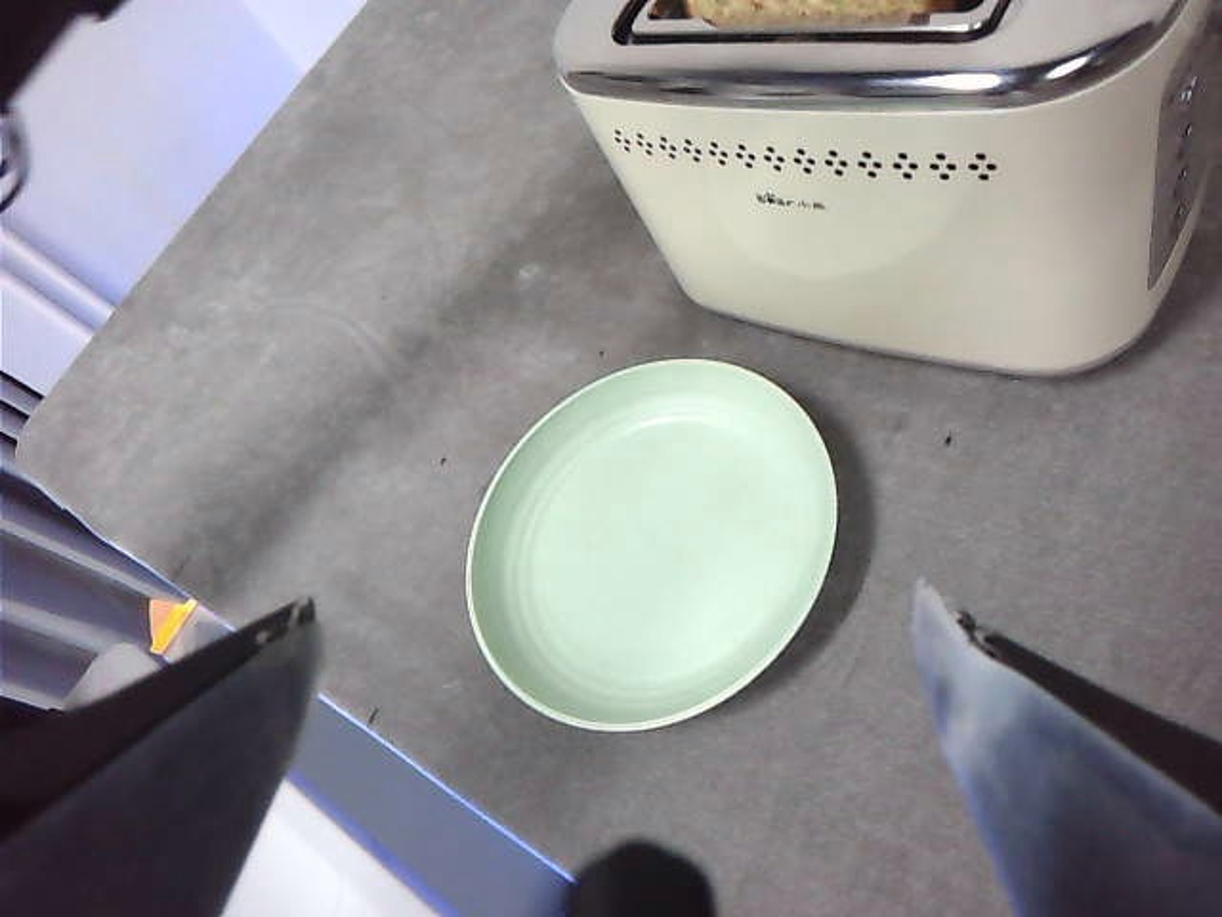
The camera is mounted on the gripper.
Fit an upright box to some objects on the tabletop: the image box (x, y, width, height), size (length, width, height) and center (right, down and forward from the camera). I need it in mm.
light green plate: [468, 361, 368, 371]; [193, 188, 24]; [18, 41, 439] mm

